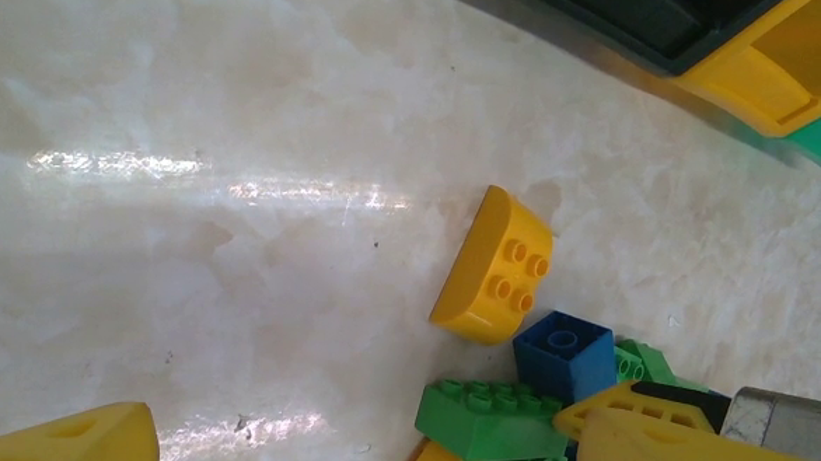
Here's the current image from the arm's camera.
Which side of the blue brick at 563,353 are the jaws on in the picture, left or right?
left
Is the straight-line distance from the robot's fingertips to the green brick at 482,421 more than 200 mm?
no
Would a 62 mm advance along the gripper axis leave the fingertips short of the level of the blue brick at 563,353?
yes
